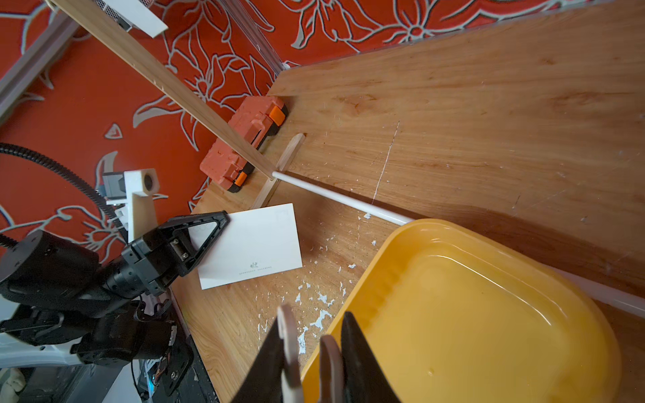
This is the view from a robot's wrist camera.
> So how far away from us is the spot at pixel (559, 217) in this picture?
9.0 inches
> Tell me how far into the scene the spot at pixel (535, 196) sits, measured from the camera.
9.7 inches
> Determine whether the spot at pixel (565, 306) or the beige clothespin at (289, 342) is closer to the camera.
the beige clothespin at (289, 342)
